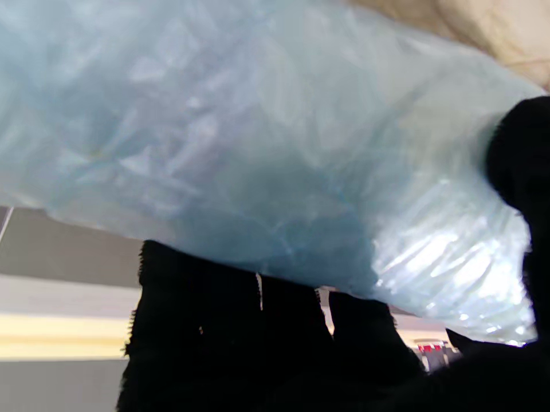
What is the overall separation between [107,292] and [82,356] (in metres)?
0.064

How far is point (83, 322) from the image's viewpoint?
1.105 feet

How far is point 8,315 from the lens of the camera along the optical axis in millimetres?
302

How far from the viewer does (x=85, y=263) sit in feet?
1.165

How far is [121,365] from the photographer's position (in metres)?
0.347

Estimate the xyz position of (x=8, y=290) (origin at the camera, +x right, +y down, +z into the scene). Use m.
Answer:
(-0.245, 0.078, 0.308)

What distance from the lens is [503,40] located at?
0.297ft

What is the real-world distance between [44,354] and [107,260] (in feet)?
0.335

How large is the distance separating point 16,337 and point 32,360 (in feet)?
0.084

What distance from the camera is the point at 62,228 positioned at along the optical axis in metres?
0.351

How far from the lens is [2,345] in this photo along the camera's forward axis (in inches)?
11.61

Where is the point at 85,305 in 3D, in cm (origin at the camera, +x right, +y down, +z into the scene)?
(-19.6, 10.4, 34.3)

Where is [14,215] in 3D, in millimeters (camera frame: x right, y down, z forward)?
(-257, 9, 330)

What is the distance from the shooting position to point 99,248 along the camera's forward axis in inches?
14.48

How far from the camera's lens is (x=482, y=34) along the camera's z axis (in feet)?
0.295

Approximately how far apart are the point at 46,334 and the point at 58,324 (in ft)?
0.040
